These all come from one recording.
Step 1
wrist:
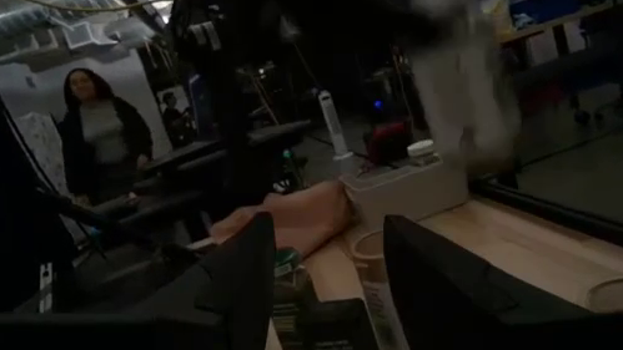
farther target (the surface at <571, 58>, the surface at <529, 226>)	surface at <571, 58>
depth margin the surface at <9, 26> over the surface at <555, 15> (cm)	97
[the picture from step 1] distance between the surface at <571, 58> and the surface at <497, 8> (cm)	87
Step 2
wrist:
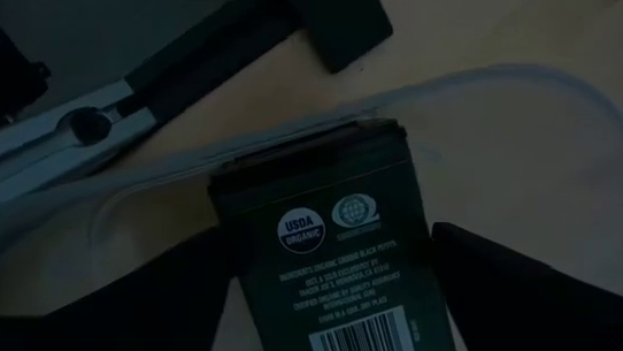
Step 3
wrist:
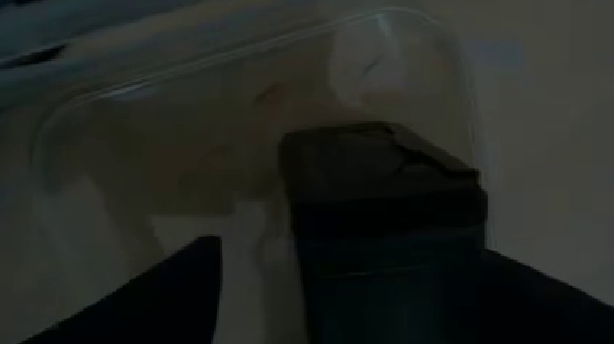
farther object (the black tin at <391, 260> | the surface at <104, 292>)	surface at <104, 292>
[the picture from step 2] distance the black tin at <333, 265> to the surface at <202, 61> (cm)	7
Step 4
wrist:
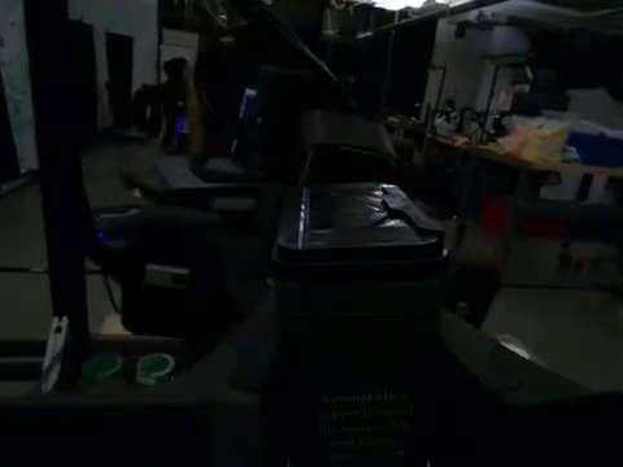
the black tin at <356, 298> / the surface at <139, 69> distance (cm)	495
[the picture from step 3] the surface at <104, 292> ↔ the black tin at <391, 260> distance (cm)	10
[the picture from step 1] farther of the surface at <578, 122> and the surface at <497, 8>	surface at <578, 122>
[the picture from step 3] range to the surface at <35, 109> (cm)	12
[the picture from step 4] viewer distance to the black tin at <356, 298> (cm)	8
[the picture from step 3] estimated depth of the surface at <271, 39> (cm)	12
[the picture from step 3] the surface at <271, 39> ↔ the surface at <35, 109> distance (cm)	6
